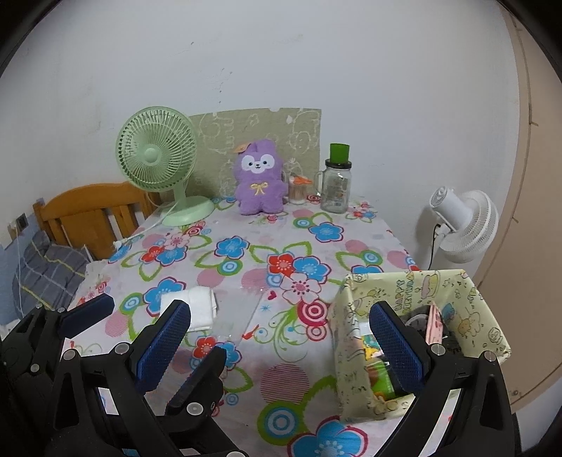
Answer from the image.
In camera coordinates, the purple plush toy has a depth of 56 cm.
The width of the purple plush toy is 13 cm.
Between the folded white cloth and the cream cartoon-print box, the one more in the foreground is the cream cartoon-print box.
